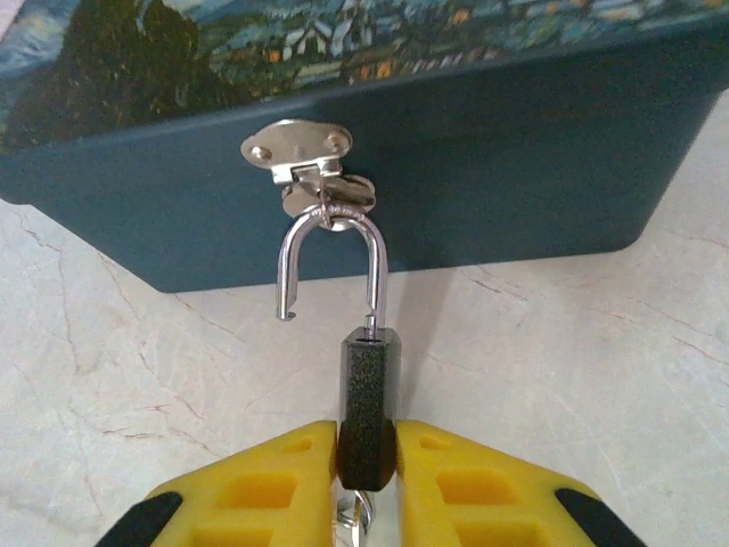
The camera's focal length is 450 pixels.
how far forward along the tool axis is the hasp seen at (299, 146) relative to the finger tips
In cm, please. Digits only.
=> 2.0
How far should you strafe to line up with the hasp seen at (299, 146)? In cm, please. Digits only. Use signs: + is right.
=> -1.3
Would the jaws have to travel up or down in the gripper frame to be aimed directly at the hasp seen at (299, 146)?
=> up
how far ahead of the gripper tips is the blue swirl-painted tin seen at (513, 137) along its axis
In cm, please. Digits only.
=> 2.4
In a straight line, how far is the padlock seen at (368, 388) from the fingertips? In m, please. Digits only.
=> 0.014
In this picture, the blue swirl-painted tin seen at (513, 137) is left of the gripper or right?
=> right
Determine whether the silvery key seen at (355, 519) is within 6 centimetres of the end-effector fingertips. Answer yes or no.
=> yes
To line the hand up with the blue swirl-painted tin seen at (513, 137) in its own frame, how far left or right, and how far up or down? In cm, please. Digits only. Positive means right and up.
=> 2.9, 5.8
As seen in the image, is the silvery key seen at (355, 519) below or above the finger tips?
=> below
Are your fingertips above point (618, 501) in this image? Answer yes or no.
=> yes
